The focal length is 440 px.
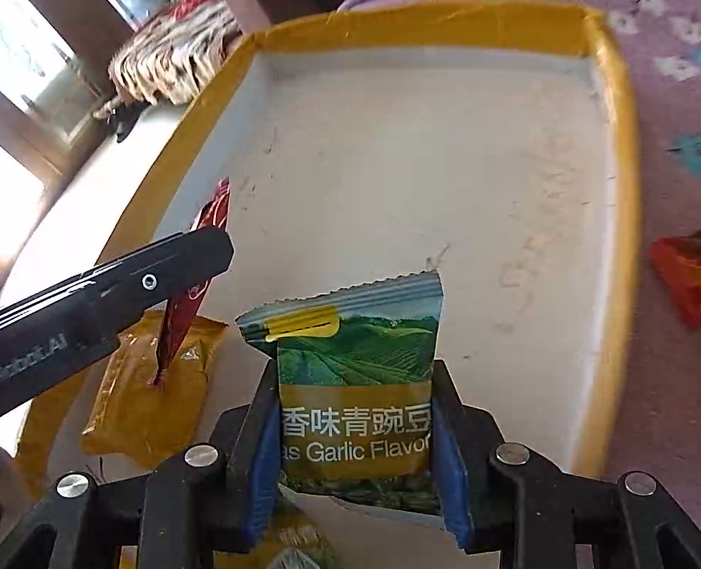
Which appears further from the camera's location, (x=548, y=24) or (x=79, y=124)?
(x=79, y=124)

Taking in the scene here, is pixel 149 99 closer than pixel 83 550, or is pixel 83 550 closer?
pixel 83 550

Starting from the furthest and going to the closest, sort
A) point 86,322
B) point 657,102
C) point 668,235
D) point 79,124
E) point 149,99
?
point 79,124 > point 149,99 > point 657,102 > point 668,235 > point 86,322

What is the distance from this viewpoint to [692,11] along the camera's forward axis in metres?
0.17

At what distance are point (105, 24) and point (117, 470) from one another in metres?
3.09

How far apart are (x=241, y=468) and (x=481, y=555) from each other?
0.09 metres

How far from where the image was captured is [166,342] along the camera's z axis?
0.16 m

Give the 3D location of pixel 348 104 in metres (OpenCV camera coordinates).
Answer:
(-0.001, -0.105, 0.242)

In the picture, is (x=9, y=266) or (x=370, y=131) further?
(x=9, y=266)

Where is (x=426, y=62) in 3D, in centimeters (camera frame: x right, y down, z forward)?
(4.4, -12.9, 23.0)

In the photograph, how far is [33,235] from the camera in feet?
7.64

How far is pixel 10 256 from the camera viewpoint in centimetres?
225.9

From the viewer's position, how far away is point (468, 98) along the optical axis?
8.30 inches

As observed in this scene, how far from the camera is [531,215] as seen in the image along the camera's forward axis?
0.557 feet

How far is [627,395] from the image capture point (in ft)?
0.42

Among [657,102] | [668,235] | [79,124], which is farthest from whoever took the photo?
[79,124]

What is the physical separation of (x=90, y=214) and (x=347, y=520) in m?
2.38

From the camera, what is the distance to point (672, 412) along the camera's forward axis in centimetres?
11.7

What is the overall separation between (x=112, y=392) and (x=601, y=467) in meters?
0.18

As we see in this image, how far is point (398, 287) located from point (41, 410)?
19.8 cm

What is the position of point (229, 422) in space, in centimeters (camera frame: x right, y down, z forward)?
(-2.7, 3.2, 9.4)

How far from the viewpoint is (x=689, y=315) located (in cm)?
12.6

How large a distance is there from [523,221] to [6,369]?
181mm
